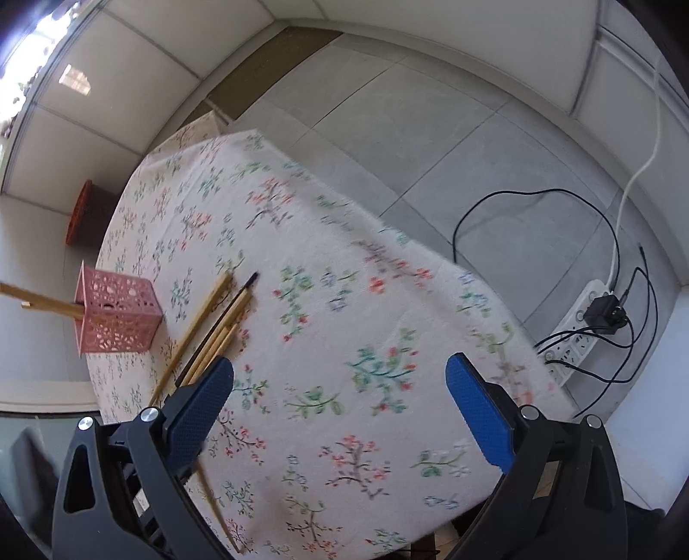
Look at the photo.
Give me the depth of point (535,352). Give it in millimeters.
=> Roughly 131 millimeters.
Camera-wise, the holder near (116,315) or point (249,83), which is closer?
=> The holder near (116,315) is nearer.
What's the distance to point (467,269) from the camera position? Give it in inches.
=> 15.2 inches or so.
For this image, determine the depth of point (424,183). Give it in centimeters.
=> About 43.2 centimeters.
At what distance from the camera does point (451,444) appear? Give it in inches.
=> Its depth is about 5.2 inches.
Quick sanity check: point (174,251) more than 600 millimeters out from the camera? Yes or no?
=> no
